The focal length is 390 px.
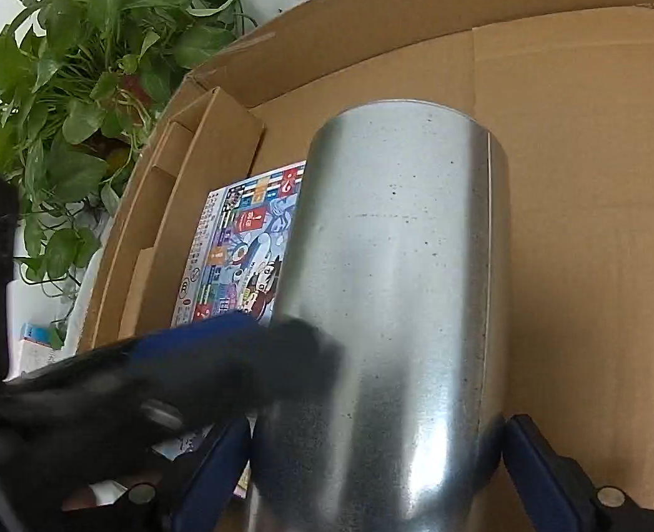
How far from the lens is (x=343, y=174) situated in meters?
0.112

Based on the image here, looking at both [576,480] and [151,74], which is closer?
[576,480]

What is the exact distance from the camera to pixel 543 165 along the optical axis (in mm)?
158

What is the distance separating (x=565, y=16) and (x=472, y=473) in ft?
0.895

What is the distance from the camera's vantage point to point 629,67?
143mm

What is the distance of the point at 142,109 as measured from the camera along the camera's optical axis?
35.6 cm

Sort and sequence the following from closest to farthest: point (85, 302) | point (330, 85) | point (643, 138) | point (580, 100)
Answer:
point (643, 138)
point (580, 100)
point (330, 85)
point (85, 302)

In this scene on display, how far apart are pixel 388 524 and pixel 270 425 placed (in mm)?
40

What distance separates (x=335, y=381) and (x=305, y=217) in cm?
5.1

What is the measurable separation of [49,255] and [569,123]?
2.197ft

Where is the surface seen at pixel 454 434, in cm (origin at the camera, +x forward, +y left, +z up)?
(8.2, -3.0, -4.0)

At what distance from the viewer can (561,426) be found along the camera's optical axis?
113mm

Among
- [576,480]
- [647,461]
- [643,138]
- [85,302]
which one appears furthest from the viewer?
[85,302]

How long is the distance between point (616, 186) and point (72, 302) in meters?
0.709

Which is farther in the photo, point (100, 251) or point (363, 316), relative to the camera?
point (100, 251)

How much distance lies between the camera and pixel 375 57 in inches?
11.20

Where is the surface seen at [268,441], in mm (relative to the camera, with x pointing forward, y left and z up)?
(94, 16, -46)

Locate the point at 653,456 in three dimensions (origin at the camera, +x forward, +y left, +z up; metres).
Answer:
(0.086, -0.115, -0.065)

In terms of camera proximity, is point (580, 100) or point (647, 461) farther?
point (580, 100)

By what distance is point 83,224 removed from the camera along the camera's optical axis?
0.529 m

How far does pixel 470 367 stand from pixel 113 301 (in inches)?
11.03

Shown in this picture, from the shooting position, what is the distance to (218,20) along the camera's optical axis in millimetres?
359

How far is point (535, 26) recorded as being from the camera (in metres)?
0.192
